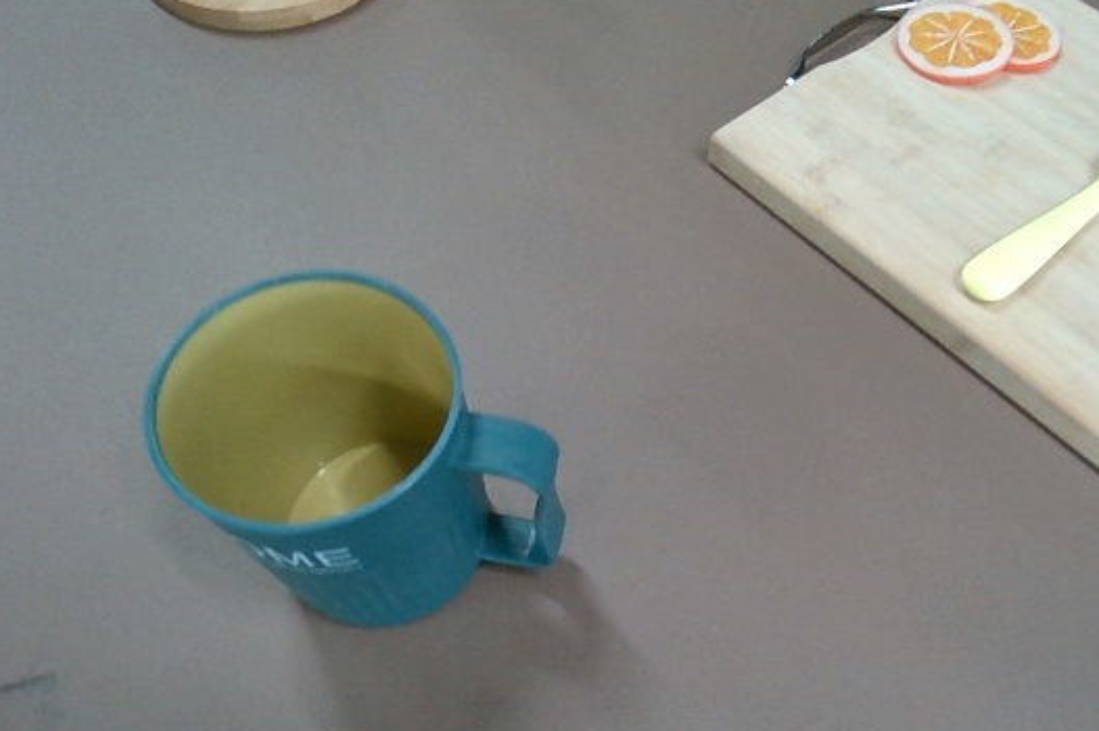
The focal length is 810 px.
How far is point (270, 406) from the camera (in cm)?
26.3
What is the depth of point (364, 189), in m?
0.376
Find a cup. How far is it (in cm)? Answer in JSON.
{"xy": [324, 441], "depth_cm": 29.5}
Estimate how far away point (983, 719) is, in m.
0.282
